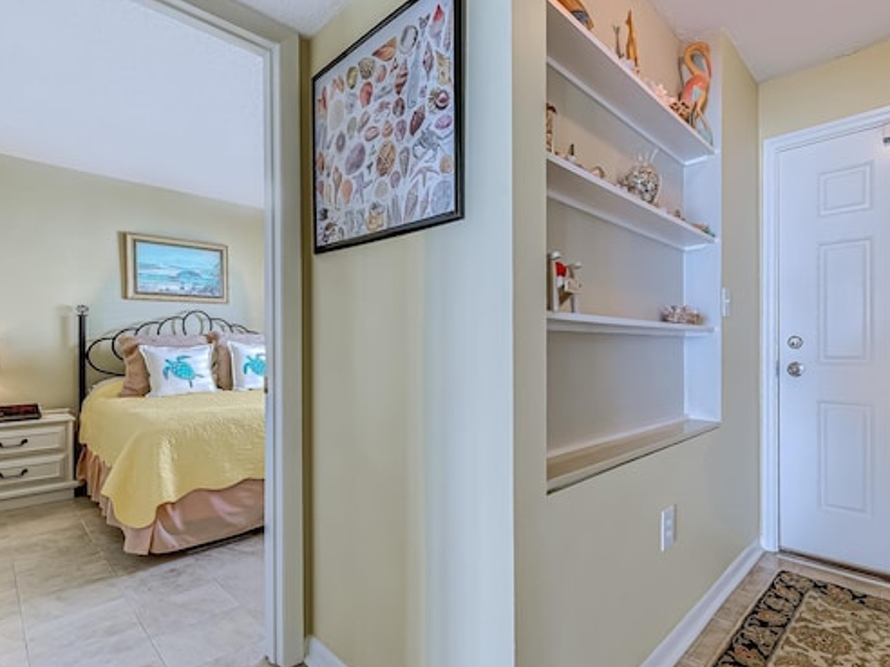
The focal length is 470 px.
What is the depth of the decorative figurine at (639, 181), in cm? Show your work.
Edges: (654, 150), (654, 205)
Actual size ≈ 19.4 cm
Size in the image = 205 - 150 = 55 px
Depth = focal length × actual size / size in the image = 470 × 19.4 / 55 = 165.8 cm
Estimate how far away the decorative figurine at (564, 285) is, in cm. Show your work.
Edges: (558, 251), (554, 311)
Actual size ≈ 17.2 cm
Size in the image = √((558 - 554)² + (311 - 251)²) = 60 px
Depth = focal length × actual size / size in the image = 470 × 17.2 / 60 = 134.7 cm
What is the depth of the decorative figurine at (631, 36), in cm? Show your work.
Edges: (630, 10), (633, 66)
Actual size ≈ 19.6 cm
Size in the image = √((633 - 630)² + (66 - 10)²) = 56 px
Depth = focal length × actual size / size in the image = 470 × 19.6 / 56 = 164.5 cm
